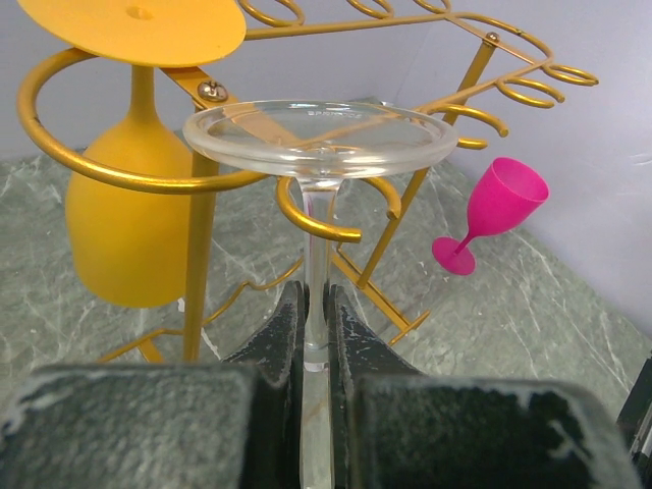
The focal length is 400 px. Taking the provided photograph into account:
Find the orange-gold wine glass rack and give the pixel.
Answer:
(205, 234)

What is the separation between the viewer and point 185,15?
0.483 ft

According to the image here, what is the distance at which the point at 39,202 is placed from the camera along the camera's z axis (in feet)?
1.529

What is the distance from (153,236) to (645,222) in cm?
74.4

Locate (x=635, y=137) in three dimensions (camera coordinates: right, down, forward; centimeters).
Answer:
(48.0, -17.1, 61.0)

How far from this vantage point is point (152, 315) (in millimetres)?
422

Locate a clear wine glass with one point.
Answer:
(321,138)

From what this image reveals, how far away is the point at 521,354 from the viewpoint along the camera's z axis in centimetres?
54.3

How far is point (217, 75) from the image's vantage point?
60.2 centimetres

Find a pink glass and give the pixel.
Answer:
[494,209]

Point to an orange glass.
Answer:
(133,234)

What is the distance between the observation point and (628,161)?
2.056ft

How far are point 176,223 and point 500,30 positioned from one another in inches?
28.63

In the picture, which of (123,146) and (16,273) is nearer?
(123,146)

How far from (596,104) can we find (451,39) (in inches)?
11.54

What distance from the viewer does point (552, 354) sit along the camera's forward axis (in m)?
0.560

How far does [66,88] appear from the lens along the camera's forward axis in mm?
476

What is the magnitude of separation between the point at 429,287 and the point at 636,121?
16.23 inches

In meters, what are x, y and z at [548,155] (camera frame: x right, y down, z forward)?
(0.402, -0.165, 0.711)

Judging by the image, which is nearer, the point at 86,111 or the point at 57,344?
the point at 57,344

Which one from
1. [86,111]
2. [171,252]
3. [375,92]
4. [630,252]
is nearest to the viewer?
[171,252]
